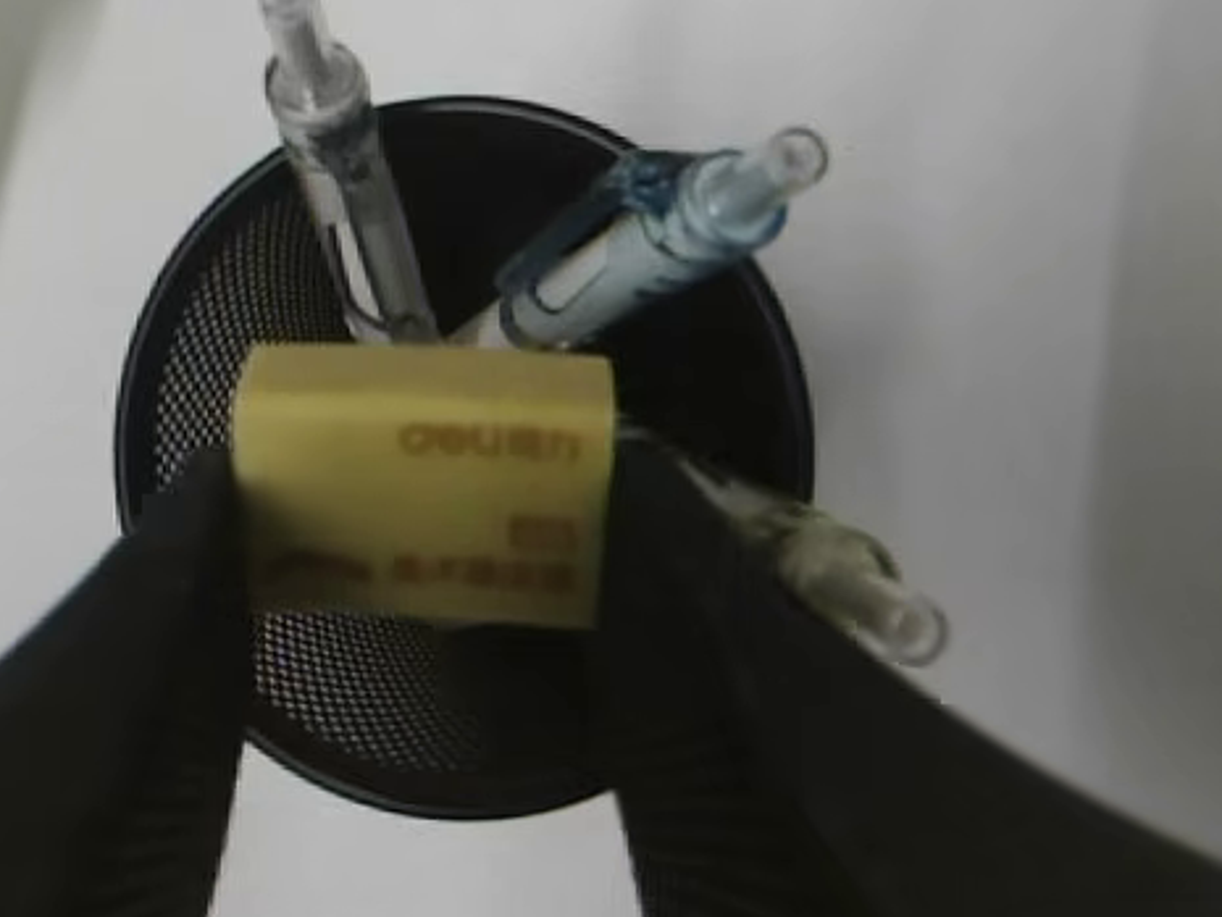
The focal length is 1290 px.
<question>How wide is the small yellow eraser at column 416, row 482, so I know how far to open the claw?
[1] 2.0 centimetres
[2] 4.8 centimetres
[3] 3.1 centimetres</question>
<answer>[3]</answer>
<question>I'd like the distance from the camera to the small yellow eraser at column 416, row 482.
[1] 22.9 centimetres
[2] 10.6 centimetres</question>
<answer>[2]</answer>
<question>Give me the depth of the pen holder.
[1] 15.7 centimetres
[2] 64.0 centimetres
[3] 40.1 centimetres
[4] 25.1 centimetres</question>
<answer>[1]</answer>
